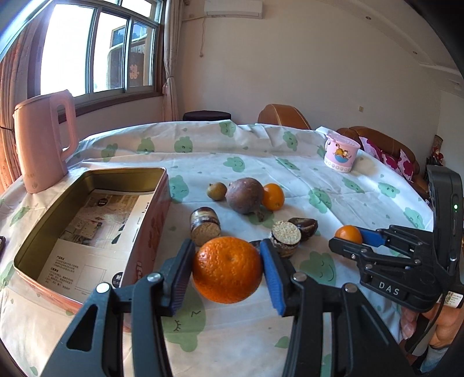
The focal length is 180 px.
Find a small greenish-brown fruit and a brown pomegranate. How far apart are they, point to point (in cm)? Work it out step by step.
Small greenish-brown fruit: pixel (217, 191), depth ≈ 24.5 cm
Brown pomegranate: pixel (244, 195), depth ≈ 20.8 cm
Difference in the image plane ≈ 3.5 cm
Depth difference = 24.5 − 20.8 = 3.7 cm
Total distance = √(difference in the image plane² + depth difference²) = √(3.5² + 3.7²) = 5.1 cm
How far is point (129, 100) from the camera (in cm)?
134.5
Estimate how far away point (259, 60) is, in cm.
182.4
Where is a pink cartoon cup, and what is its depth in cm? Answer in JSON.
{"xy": [341, 155], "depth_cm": 37.3}
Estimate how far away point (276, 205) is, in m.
0.231
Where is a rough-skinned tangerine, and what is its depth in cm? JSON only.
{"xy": [228, 269], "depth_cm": 9.3}
